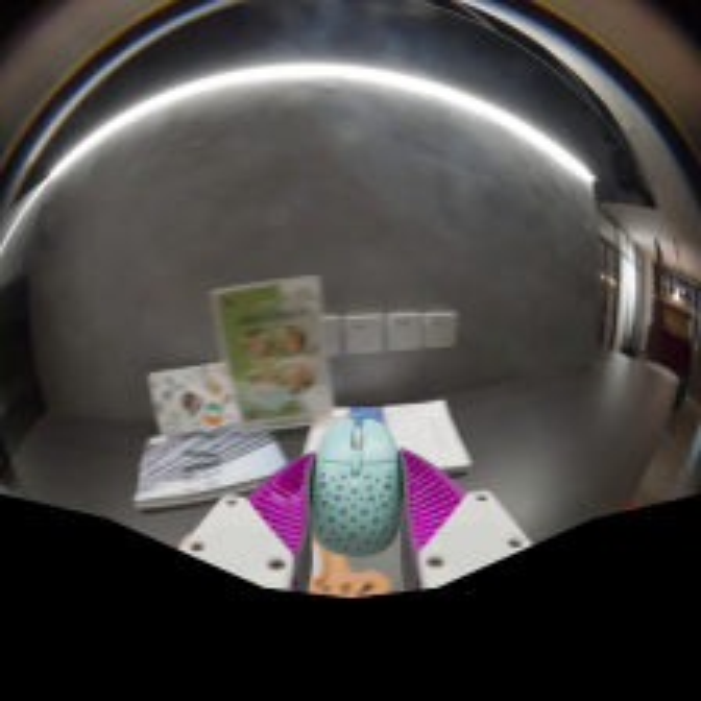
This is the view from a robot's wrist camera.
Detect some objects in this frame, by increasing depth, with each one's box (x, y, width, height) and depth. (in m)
- striped notebook: [135, 426, 153, 84]; 0.420 m
- white paper booklet: [304, 401, 169, 68]; 0.537 m
- white patterned card: [147, 363, 91, 72]; 0.547 m
- white wall socket: [322, 316, 19, 41]; 0.619 m
- white wall socket: [344, 313, 41, 41]; 0.641 m
- white wall socket: [385, 313, 37, 37]; 0.662 m
- white wall socket: [422, 313, 35, 34]; 0.683 m

